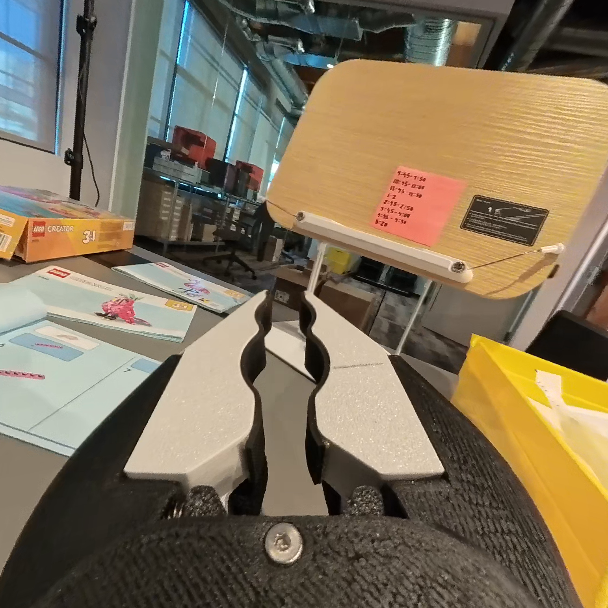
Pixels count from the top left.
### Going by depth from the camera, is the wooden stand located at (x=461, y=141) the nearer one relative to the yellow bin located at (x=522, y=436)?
no

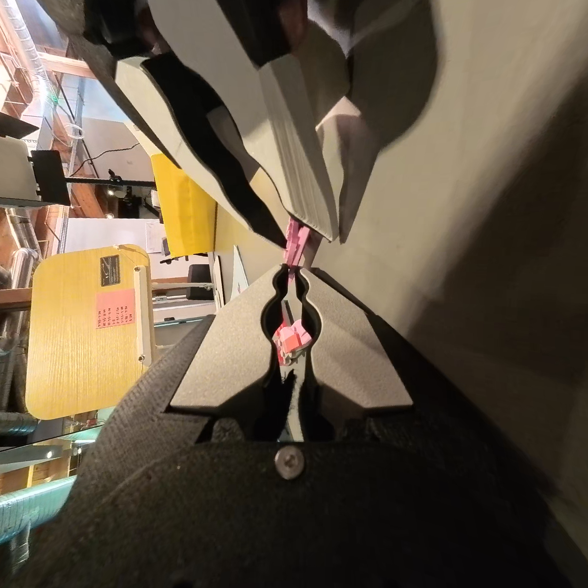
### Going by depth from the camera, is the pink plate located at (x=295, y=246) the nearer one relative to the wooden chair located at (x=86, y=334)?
yes

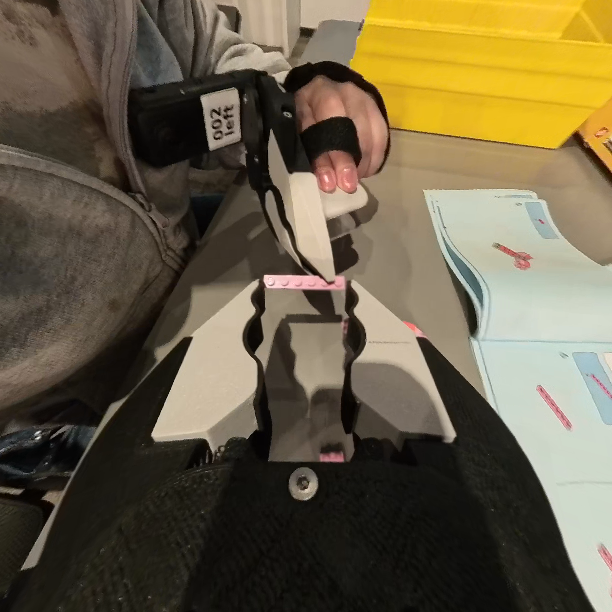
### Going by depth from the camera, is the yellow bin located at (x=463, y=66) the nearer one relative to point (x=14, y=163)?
no

